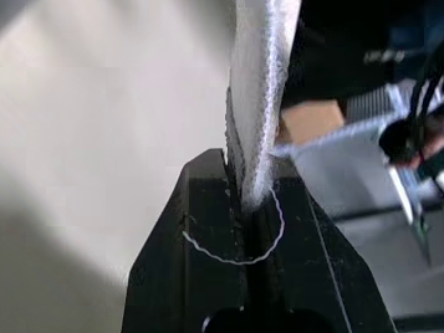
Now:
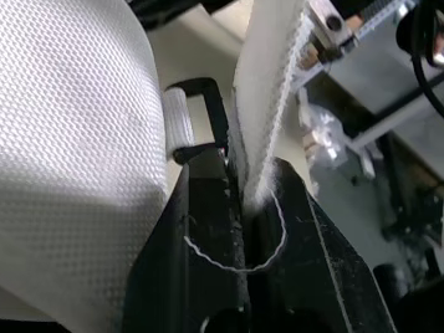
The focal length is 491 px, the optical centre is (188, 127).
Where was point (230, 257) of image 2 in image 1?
on the gripper
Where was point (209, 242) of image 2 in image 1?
on the gripper
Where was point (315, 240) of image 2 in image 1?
on the gripper
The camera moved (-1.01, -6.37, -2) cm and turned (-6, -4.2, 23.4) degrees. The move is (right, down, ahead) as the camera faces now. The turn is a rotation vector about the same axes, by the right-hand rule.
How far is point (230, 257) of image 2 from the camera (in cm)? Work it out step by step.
Same point in image 1: it moves with the camera, so can't triangulate
Depth by eye ≈ 6.1 cm
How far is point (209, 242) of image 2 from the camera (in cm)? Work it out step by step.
Same point in image 1: it moves with the camera, so can't triangulate
Depth by eye ≈ 6.3 cm
